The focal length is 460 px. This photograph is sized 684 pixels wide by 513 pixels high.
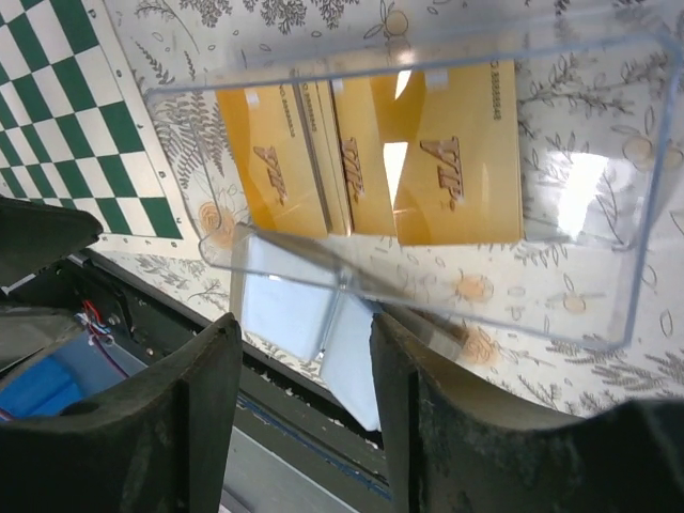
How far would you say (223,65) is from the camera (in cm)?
25.5

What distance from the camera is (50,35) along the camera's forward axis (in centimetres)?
31.9

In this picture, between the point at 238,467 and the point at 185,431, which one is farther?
the point at 238,467

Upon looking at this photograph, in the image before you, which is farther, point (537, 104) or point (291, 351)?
point (291, 351)

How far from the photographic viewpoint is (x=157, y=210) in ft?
1.187

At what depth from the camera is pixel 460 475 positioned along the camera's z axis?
0.063 m

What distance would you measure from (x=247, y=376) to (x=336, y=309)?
0.177 m

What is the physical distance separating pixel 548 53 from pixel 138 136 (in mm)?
271

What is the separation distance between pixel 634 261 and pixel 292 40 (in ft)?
0.597

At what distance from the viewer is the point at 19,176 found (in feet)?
1.546

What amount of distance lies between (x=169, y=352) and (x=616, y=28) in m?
0.470

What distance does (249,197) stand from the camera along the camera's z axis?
0.858 feet

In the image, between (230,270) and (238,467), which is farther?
(238,467)

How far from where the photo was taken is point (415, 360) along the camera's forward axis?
0.101 metres

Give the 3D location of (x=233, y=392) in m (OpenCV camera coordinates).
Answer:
(-0.031, 0.038, 0.128)

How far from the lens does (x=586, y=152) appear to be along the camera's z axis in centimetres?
18.5

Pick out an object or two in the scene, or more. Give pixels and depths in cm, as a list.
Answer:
- holder (588, 192): 19.3 cm

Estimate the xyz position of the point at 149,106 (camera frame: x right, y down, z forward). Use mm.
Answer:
(-131, -102, 305)
